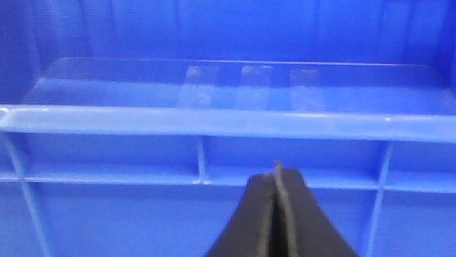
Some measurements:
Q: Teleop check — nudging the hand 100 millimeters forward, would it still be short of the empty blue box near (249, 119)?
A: Nope
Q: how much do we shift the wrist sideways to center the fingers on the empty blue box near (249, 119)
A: Left: 9 millimeters
